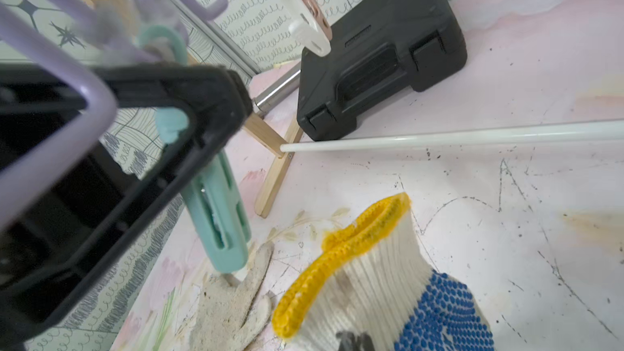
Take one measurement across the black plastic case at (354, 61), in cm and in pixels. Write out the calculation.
Real size: about 22.3 cm
Edges: (299, 94), (450, 6)
Size in pixels = sqrt((450 - 299)^2 + (94 - 6)^2) = 175 px
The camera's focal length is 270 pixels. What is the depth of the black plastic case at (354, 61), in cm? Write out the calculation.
Distance = focal length * real size / size in pixels = 270 * 22.3 / 175 = 34.4 cm
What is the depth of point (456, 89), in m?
0.329
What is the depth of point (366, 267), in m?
0.097
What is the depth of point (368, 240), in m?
0.099
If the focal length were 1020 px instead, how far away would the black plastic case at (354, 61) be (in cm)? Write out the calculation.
Distance = focal length * real size / size in pixels = 1020 * 22.3 / 175 = 130.0 cm
